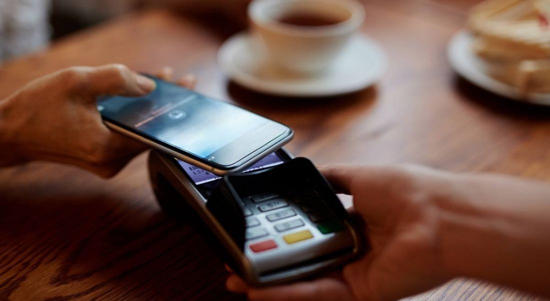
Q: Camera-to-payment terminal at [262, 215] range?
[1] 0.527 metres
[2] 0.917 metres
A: [1]
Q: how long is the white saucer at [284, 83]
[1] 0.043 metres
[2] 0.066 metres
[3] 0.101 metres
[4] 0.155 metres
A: [4]
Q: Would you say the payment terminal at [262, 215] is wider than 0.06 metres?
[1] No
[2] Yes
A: [2]
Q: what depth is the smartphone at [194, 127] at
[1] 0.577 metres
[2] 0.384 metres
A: [1]
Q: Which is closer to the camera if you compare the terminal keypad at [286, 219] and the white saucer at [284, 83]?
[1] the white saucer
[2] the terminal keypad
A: [2]
